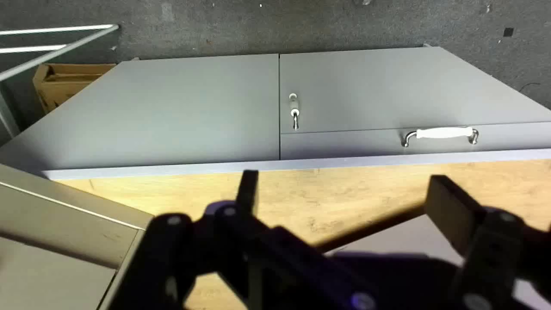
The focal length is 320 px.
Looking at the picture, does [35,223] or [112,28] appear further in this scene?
[112,28]

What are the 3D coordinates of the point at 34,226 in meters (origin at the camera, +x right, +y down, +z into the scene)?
(-0.359, 0.104, 0.467)

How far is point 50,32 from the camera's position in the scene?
121.8cm

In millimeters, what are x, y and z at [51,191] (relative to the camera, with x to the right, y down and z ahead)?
(-365, 57, 512)

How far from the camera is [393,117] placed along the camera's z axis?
2.134 feet

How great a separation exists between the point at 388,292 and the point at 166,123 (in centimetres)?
64.3

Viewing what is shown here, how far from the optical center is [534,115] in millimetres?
633

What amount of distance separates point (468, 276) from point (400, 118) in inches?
23.87

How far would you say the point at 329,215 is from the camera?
0.565 meters

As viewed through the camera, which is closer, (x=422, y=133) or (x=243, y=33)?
(x=422, y=133)

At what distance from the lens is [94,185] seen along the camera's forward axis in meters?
0.534

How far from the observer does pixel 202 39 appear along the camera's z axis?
1219 mm

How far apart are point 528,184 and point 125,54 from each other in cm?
132.8

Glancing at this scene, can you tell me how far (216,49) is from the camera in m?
1.237

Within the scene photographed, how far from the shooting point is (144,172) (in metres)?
0.529

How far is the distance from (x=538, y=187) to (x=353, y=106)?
354mm

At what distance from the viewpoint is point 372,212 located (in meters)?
0.560

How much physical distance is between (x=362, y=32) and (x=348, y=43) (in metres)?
0.064

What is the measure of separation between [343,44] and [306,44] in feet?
0.466

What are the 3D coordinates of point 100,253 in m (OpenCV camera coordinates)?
(-0.267, 0.147, 0.478)
